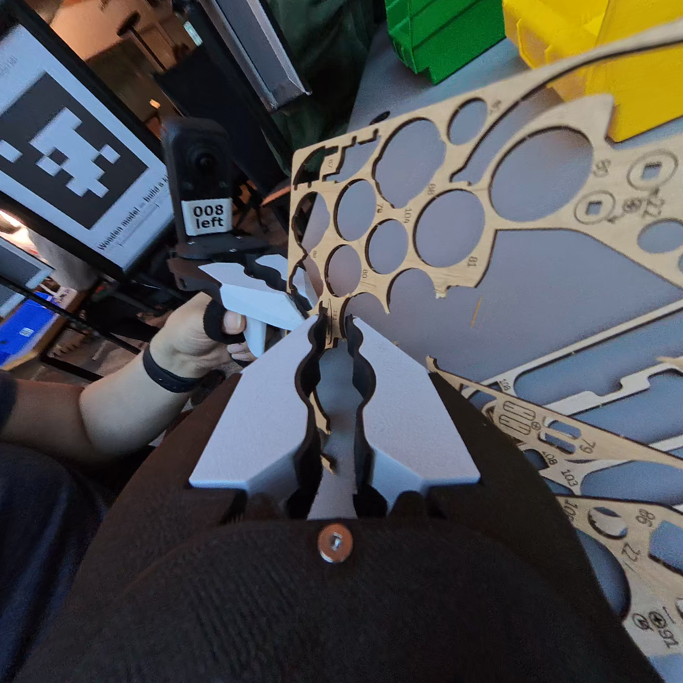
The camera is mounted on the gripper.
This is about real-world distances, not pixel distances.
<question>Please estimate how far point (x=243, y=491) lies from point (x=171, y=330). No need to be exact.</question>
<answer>around 9 inches</answer>
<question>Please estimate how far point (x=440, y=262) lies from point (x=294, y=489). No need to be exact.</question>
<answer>around 7 inches</answer>
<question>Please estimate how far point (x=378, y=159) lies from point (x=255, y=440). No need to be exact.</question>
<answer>around 4 inches</answer>
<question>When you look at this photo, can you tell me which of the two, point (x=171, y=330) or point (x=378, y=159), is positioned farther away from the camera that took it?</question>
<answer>point (x=171, y=330)</answer>
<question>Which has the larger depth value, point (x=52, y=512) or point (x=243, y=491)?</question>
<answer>point (x=52, y=512)</answer>
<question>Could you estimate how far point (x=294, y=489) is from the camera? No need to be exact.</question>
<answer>around 3 inches</answer>
